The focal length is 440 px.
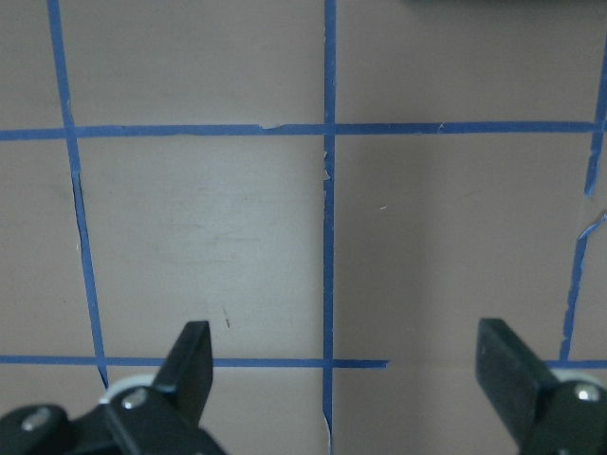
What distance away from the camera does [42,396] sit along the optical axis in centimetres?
47.6

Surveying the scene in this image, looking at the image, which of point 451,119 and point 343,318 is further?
point 343,318

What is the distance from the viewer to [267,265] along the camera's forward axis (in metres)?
0.43

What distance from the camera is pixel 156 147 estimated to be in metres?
0.41

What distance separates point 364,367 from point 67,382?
0.32 metres

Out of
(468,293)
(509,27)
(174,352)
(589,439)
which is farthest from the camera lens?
(468,293)

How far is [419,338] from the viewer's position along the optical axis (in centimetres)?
44.6

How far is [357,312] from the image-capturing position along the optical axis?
1.445 feet

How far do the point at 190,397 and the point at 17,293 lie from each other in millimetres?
420

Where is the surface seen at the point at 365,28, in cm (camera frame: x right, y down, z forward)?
(4.6, -16.8, 37.7)

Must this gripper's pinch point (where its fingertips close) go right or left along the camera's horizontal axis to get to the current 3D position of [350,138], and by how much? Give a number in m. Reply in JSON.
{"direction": "right", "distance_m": 0.024}

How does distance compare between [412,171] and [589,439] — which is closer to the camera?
[589,439]

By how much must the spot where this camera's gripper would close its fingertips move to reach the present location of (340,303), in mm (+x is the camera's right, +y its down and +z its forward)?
(18, 38, 279)

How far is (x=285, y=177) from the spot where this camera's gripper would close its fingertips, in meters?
0.27

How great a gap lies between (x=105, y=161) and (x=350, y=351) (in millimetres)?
299

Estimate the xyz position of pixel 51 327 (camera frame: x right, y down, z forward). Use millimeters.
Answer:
(-267, 105, 455)

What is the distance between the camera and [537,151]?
397 mm

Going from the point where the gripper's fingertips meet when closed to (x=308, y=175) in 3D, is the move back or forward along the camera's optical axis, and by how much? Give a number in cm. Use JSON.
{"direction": "forward", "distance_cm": 25.0}

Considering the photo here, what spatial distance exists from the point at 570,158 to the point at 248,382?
37.9 cm

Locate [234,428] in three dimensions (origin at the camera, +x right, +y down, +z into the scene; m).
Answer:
(-0.083, 0.219, 0.478)

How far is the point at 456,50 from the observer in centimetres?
37.9

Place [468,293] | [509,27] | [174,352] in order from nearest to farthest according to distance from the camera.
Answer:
[174,352]
[509,27]
[468,293]

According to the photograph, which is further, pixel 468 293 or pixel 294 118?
pixel 468 293

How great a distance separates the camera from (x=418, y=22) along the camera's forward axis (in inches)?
14.73

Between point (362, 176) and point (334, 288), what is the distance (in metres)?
0.11

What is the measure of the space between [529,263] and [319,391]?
246 millimetres

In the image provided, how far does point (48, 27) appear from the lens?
0.38 meters
